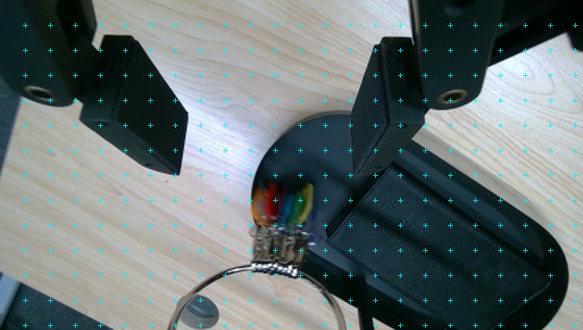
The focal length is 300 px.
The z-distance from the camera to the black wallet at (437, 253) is 271 mm.
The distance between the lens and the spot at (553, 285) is 265 mm.
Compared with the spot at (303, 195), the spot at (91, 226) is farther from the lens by 55 mm.
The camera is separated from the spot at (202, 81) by 263 mm.
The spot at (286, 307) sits 327 mm from the camera.
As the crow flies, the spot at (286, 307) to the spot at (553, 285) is 252 mm.
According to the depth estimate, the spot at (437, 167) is 264 mm from the camera.
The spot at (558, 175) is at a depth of 259 mm.
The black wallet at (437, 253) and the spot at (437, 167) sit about 79 mm from each other.
